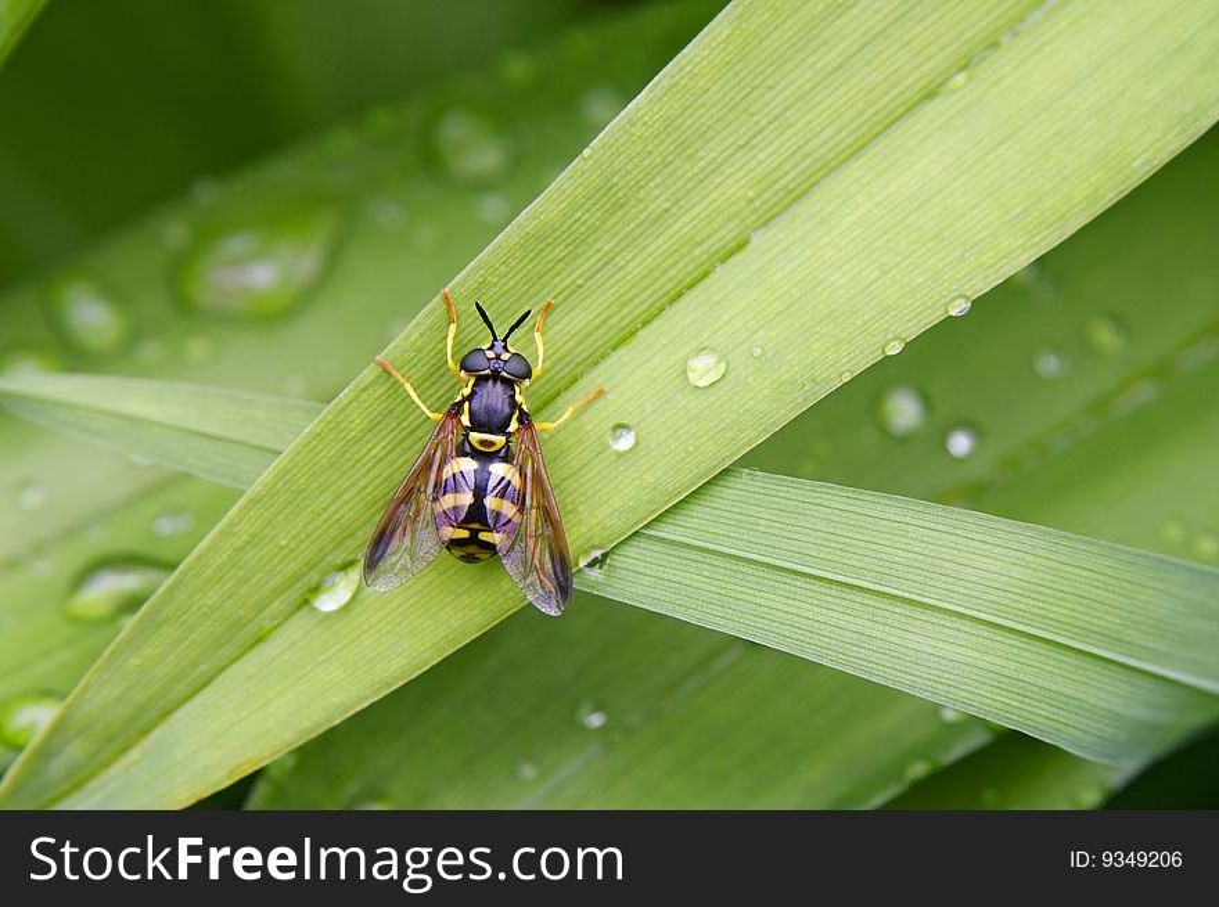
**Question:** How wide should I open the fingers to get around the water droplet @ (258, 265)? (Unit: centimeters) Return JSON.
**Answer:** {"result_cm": 0.6}

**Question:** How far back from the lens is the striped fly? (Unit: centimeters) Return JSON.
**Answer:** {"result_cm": 6.3}

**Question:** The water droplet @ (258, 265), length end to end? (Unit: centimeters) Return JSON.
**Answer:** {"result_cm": 1.0}

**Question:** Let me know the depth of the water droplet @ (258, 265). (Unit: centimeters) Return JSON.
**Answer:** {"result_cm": 7.5}

